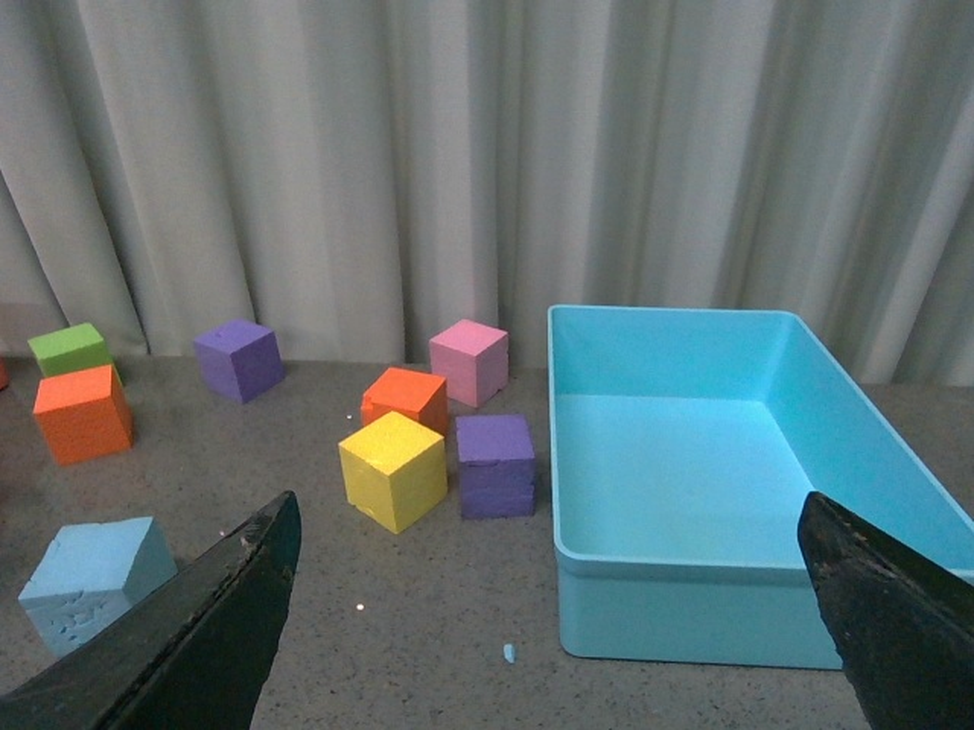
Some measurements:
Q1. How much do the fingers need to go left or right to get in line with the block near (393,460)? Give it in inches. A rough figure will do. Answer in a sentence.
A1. The left/right gap between the gripper fingers and the block near (393,460) measures 3 inches to the left.

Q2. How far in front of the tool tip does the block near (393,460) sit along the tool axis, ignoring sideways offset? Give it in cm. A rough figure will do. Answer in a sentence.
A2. Looking down the gripper's axis, the fingertips are behind the block near (393,460) by 28 centimeters.

